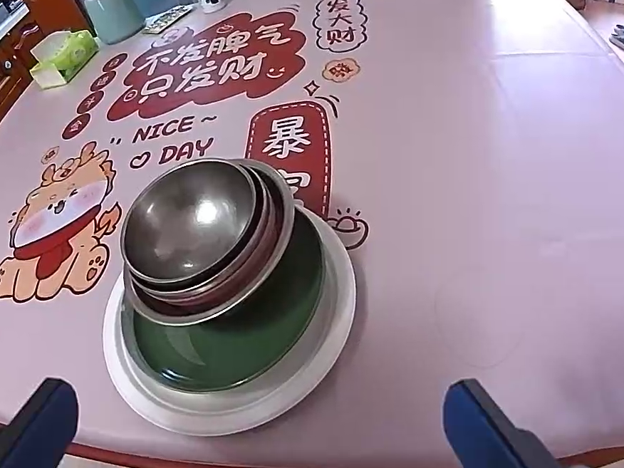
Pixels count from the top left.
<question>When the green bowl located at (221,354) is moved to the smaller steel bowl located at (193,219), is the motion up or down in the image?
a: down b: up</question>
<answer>b</answer>
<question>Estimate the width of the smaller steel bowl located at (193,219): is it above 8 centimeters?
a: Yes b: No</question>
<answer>a</answer>
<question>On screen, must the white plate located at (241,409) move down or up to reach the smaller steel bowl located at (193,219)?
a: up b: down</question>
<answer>a</answer>
